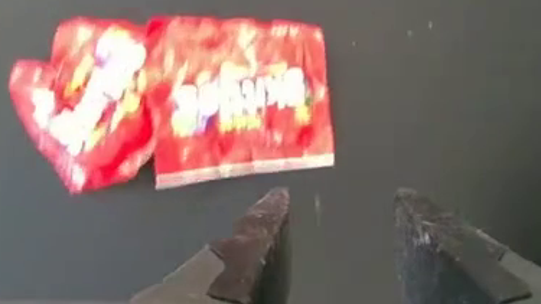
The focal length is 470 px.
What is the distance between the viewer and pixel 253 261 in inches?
2.76

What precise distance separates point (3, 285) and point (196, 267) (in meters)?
0.190

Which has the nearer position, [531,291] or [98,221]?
[531,291]

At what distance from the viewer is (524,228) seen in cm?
23.7

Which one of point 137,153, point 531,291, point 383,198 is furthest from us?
point 383,198

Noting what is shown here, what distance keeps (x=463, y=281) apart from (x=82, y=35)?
18.3 centimetres

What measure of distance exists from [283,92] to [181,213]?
7.4cm

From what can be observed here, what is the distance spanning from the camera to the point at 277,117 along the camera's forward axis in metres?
0.215

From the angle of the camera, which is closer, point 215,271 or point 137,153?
point 215,271

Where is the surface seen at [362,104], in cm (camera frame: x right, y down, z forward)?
(4.6, -2.4, 23.0)

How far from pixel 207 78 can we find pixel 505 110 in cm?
15.4

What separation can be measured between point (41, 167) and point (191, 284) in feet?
0.595

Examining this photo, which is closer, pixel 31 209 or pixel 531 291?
pixel 531 291

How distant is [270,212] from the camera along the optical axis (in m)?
0.089

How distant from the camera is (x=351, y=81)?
0.230 metres

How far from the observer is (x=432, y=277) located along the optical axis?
0.080 meters

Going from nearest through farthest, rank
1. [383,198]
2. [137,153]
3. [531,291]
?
[531,291] → [137,153] → [383,198]

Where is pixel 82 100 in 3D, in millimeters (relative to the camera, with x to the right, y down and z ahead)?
(-78, -22, 201)

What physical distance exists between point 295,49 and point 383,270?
117 millimetres

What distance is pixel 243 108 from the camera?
0.213 metres

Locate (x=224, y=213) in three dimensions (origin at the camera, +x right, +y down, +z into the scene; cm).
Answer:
(-2.1, 2.9, 22.6)

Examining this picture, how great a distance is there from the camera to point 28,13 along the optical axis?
0.718 feet

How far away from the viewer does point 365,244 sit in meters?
0.231
